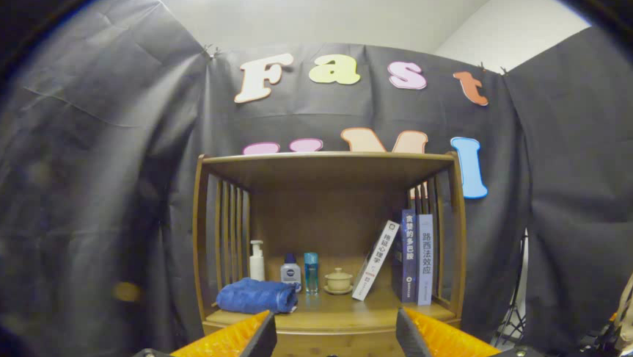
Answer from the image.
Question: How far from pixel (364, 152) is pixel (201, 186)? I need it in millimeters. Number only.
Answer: 349

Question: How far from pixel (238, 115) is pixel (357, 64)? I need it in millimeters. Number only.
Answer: 693

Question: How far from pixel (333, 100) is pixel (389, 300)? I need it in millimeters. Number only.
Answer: 935

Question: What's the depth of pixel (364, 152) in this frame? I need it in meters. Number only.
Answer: 0.482

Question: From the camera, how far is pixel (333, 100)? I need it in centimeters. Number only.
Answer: 104.2

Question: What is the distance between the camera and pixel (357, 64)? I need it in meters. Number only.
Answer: 1.168

